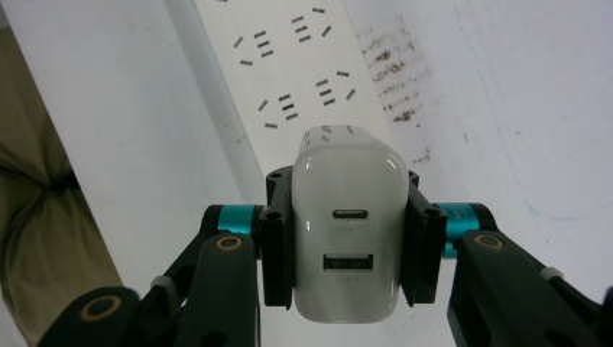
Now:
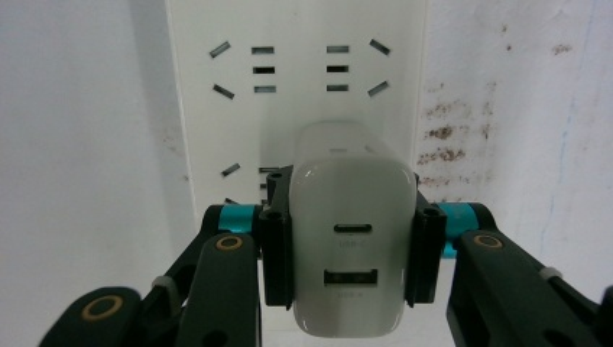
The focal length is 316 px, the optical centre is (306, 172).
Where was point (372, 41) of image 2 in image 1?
[313, 8]
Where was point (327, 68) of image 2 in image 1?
[296, 31]
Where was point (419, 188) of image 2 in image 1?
[387, 95]
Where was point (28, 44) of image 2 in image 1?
[133, 92]
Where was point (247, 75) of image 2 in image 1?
[256, 50]
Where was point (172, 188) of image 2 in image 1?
[231, 151]
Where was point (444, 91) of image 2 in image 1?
[373, 32]
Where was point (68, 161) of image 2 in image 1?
[165, 155]
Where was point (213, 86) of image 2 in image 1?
[239, 61]
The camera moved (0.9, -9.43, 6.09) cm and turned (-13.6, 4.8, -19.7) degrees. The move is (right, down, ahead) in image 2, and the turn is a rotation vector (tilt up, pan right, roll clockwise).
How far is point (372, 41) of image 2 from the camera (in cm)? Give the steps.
Same point in image 1: (313, 8)
Lens distortion: small
Corrected for the turn = (313, 8) rotated by (13.6, -4.8, 19.7) degrees = (364, -90)
Shift in y = -90 - 41 = -131 px
Pixels from centre = -90 - 172 = -262 px
Depth = (focal length · move down - pixels from centre · move ahead) / shift = (316 · (-9.43) - (-262) · 6.09) / (-131) = (-2979.88 - (-1595.58)) / (-131) = -1384.3 / (-131) = 10.6 cm
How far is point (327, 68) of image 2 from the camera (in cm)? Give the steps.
Same point in image 1: (296, 31)
Lens distortion: small
Corrected for the turn = (296, 31) rotated by (13.6, -4.8, 19.7) degrees = (336, -69)
Shift in y = -69 - 68 = -137 px
Pixels from centre = -69 - 172 = -241 px
Depth = (focal length · move down - pixels from centre · move ahead) / shift = (316 · (-9.43) - (-241) · 6.09) / (-137) = (-2979.88 - (-1467.69)) / (-137) = -1512.19 / (-137) = 11.0 cm
